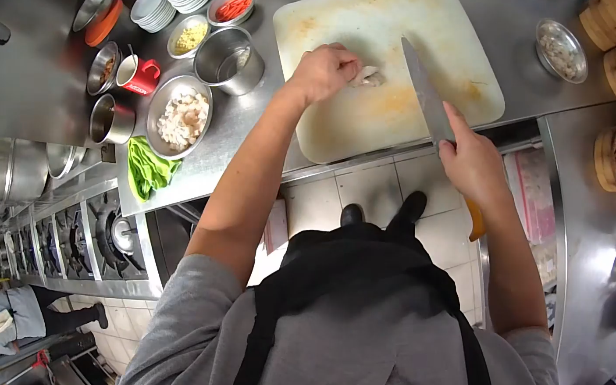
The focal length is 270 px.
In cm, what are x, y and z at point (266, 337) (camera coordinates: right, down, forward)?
(-3.8, 12.3, 20.4)

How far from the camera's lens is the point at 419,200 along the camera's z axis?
125.6cm

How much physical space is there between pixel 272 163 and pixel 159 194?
358 mm

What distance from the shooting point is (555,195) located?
1.344 feet

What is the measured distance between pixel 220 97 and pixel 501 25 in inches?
27.01

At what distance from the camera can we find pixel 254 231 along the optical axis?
1.057 ft

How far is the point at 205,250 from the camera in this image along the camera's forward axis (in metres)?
0.290

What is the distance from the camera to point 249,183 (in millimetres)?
320

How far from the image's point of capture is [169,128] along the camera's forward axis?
496 millimetres

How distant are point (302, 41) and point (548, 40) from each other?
587mm

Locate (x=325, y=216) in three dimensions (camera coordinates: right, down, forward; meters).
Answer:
(0.084, 0.118, 1.326)

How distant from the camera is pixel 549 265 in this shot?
1.931 ft

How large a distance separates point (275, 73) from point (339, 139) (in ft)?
0.684

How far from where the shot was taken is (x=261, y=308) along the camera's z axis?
24.0cm

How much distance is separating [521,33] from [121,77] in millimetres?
984

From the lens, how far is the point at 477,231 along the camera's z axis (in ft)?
1.088

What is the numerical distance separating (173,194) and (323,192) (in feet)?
2.868

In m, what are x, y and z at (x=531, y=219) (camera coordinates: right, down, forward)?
(0.657, 0.090, 0.594)
